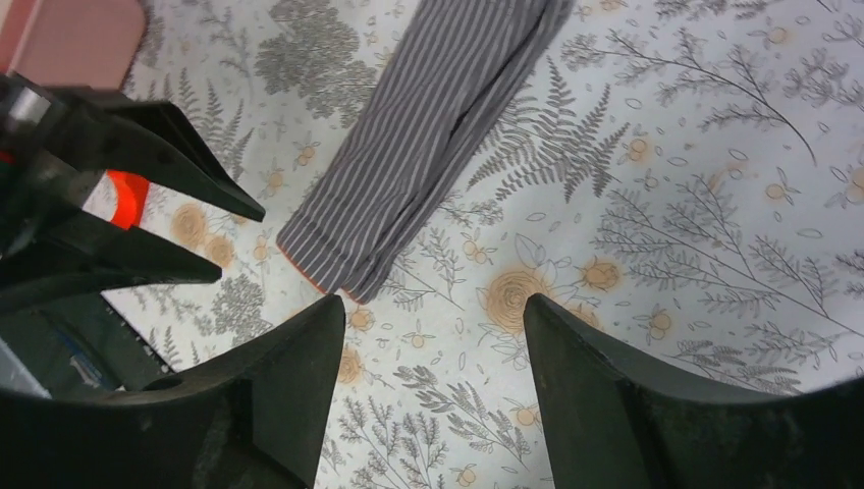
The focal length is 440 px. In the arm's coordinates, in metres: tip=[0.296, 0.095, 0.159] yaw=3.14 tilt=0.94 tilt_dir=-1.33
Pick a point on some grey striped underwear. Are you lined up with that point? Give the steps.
Grey striped underwear: at (475, 41)
Going straight down, the gripper lands at: (508, 281)
Error right in the picture ≈ -0.020 m
Error up in the picture ≈ 0.166 m
Picture right, in the arm's axes = (cos(yaw), sin(yaw)) = (cos(3.14), sin(3.14)) = (-1.000, 0.002)
Picture up, in the arm's axes = (-sin(yaw), cos(yaw)) = (-0.002, -1.000)
Move = error right × picture right + error up × picture up = -0.020 × (-1.000, 0.002) + 0.166 × (-0.002, -1.000) = (0.020, -0.166) m
Target = tip + move = (0.296, 0.095) + (0.020, -0.166) = (0.316, -0.071) m
Distance to move = √(0.020² + (-0.166)²) = 0.167 m
Lined up (within 0.02 m)? 0.167 ≥ 0.02, so no
